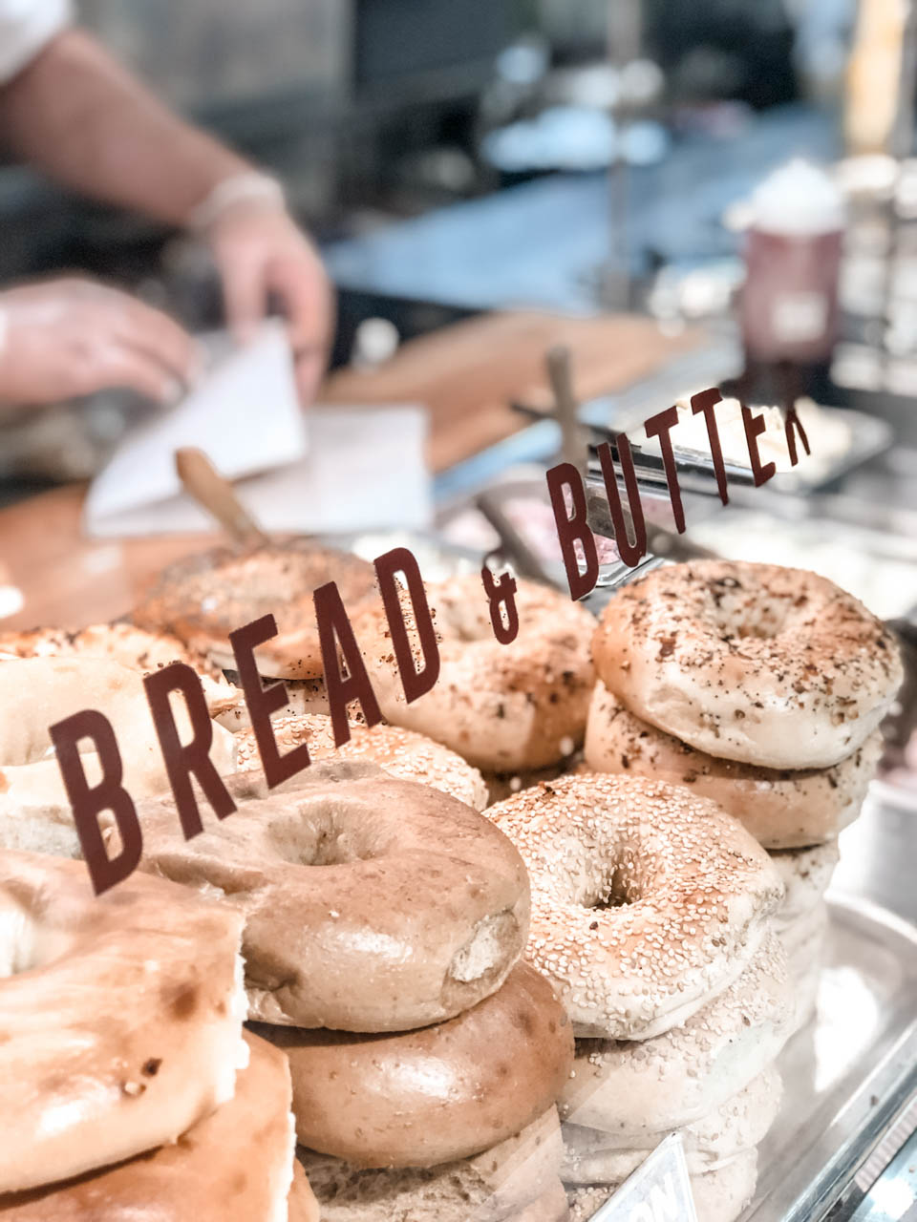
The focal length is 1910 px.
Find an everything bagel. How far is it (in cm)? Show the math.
Location: (750, 663)
Opposite edges: (598, 628), (894, 692)
Size in the image = √((894 − 598)² + (692 − 628)²) = 303 px
Actual size ≈ 12.3 cm
Distance from the camera = focal length × actual size / size in the image = 1910 × 12.3 / 303 = 77.5 cm
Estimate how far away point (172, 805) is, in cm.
63.0
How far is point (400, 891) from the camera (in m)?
0.640
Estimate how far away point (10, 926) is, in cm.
61.8
